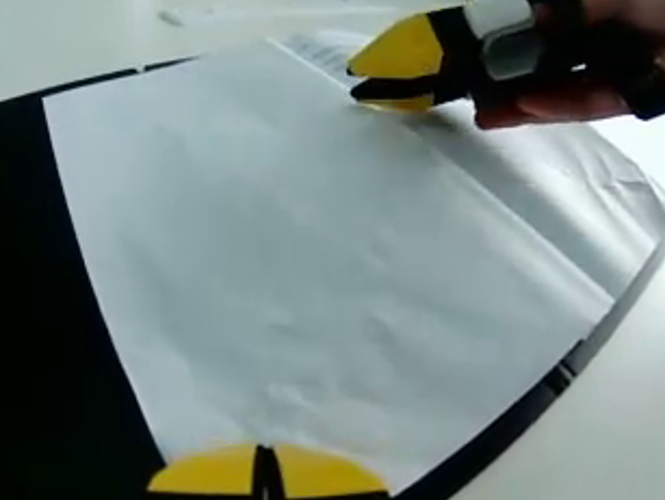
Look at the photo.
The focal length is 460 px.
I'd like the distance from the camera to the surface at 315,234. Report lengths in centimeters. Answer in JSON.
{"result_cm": 19.1}
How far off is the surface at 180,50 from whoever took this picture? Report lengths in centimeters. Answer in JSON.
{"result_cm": 32.8}
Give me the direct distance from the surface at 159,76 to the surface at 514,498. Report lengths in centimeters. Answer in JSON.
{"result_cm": 31.2}
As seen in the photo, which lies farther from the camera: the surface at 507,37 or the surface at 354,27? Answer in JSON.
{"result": "surface at 354,27"}
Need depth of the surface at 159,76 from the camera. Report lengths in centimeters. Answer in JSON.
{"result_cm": 28.3}
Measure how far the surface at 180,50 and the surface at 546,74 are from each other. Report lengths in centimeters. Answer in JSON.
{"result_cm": 27.3}
